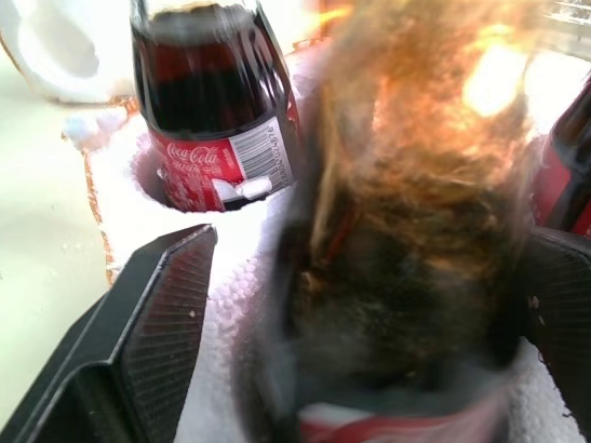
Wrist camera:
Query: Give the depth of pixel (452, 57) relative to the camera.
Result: 7.2cm
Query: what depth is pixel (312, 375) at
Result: 7.7cm
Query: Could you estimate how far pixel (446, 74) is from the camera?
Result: 7.2cm
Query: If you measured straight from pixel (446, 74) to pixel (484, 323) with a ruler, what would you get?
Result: 4.5cm
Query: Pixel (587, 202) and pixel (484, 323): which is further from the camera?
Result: Pixel (587, 202)
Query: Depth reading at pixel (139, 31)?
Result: 12.4cm
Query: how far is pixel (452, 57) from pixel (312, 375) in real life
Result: 6.1cm
